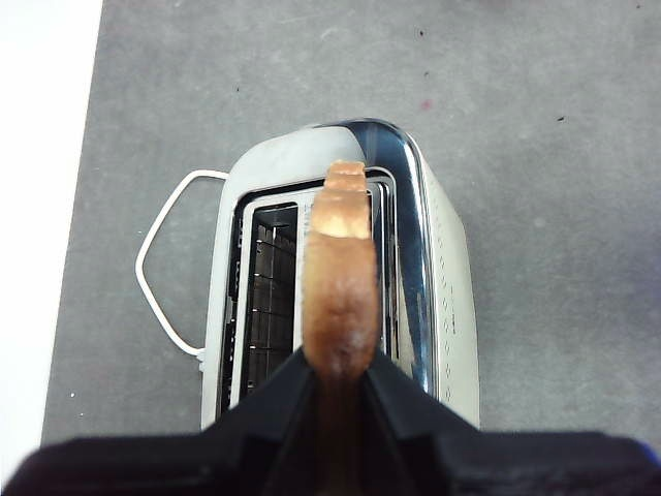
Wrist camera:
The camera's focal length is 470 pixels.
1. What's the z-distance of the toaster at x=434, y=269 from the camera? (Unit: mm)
277 mm.
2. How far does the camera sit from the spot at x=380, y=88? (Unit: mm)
528 mm, roughly.
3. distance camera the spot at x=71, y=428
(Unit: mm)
612 mm.
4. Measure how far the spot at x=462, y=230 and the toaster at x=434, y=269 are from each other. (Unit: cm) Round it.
The distance is about 14 cm.
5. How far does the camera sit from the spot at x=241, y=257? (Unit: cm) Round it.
It's 32 cm away.
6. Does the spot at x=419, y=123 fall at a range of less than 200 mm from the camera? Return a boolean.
False
